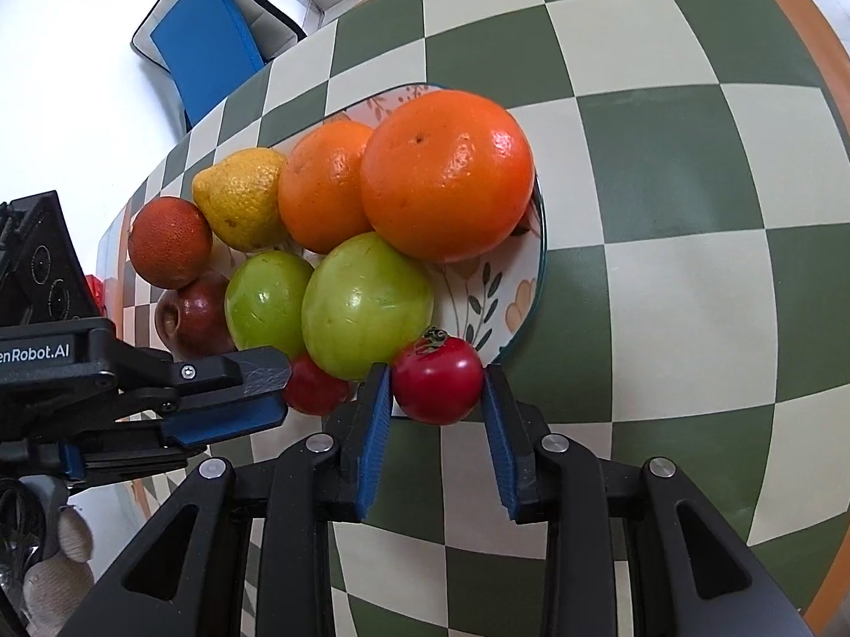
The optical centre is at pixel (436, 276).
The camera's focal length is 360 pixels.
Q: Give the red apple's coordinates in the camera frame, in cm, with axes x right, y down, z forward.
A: (-14.7, 2.0, 18.6)
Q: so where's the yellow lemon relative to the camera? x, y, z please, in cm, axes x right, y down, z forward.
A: (-9.9, -4.4, 16.3)
